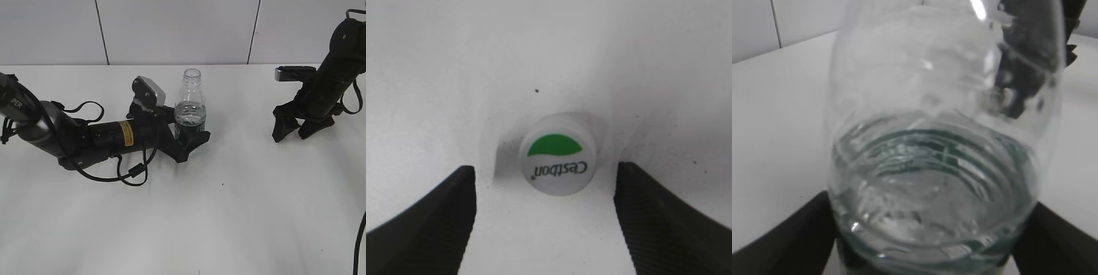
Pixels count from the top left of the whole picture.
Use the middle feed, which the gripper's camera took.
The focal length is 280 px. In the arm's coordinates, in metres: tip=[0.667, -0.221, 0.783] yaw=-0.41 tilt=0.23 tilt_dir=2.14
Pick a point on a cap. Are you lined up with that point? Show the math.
Cap: at (559, 153)
Spot straight below the gripper: (547, 185)
Error right in the picture ≈ 0.005 m
Error up in the picture ≈ 0.018 m
Picture right, in the arm's axes = (cos(yaw), sin(yaw)) = (cos(-0.41), sin(-0.41)) = (0.917, -0.399)
Picture up, in the arm's axes = (-sin(yaw), cos(yaw)) = (0.399, 0.917)
Move = error right × picture right + error up × picture up = 0.005 × (0.917, -0.399) + 0.018 × (0.399, 0.917) = (0.012, 0.015) m
Goal = tip + move = (0.667, -0.221) + (0.012, 0.015) = (0.679, -0.206) m
Distance to move = √(0.012² + 0.015²) = 0.019 m
Lined up (within 0.02 m)? 0.019 < 0.02, so yes
